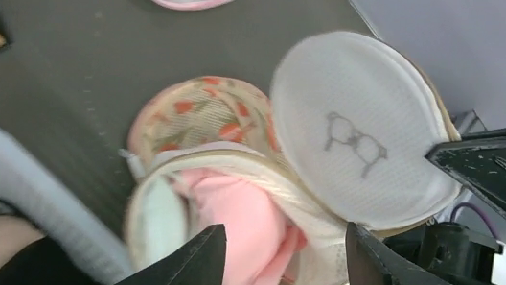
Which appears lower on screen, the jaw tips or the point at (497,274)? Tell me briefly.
The point at (497,274) is lower in the image.
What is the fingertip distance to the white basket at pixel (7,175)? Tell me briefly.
roughly 261 mm
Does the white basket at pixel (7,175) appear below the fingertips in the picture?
no
